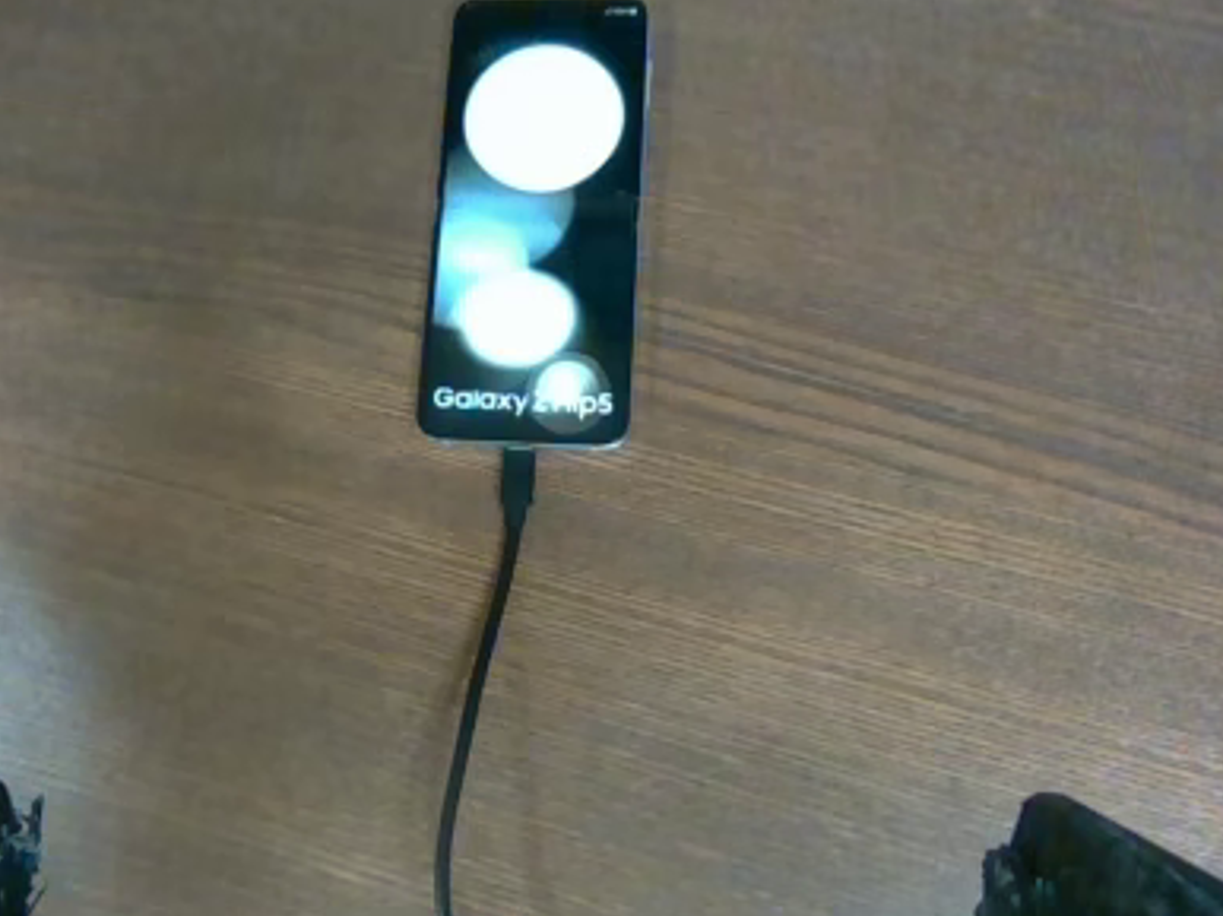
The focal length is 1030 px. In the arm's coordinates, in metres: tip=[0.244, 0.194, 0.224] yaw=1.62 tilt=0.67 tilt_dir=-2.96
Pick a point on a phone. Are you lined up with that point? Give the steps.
Phone: at (524, 381)
Where the gripper would land if it went straight down: (599, 746)
Error right in the image: about -0.024 m
Error up in the image: about 0.117 m
Image right, in the arm's axes = (cos(yaw), sin(yaw)) = (cos(1.62), sin(1.62)) = (-0.049, 0.999)
Image up, in the arm's axes = (-sin(yaw), cos(yaw)) = (-0.999, -0.049)
Move = error right * image right + error up * image up = -0.024 * (-0.049, 0.999) + 0.117 * (-0.999, -0.049) = (-0.116, -0.030) m
New position = tip + move = (0.244, 0.194) + (-0.116, -0.030) = (0.128, 0.164) m
Length of the move = sqrt((-0.116)^2 + (-0.030)^2) = 0.120 m
Lined up (within 0.02 m)? 0.120 >= 0.02, so no
